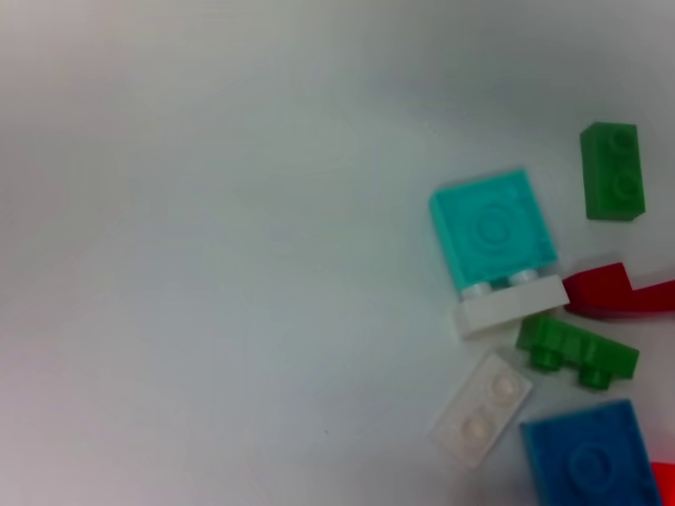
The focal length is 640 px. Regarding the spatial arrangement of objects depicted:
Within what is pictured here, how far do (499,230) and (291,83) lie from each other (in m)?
0.088

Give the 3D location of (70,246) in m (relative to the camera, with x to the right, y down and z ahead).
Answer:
(-0.086, -0.003, 0.202)

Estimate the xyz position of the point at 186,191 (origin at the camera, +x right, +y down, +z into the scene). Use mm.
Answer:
(-52, -22, 210)

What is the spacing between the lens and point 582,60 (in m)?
0.237

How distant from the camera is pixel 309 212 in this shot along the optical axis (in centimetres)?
21.2

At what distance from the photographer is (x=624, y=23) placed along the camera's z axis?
0.243 m

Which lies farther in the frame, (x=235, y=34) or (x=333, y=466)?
(x=235, y=34)

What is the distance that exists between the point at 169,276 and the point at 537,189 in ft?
0.417

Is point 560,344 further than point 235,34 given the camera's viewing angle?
No

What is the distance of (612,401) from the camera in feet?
0.669

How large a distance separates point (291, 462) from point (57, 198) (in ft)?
0.365

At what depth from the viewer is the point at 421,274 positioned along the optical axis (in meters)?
0.210

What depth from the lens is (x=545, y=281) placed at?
0.645 ft

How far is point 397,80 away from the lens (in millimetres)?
228

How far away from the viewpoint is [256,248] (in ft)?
0.680

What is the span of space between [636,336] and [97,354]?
0.171 m

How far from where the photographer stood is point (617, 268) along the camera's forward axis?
20.1 centimetres

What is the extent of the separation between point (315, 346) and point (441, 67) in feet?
0.360

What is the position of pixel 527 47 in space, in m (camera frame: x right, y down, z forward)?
(0.067, -0.077, 0.236)

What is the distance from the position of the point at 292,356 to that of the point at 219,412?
0.089 ft
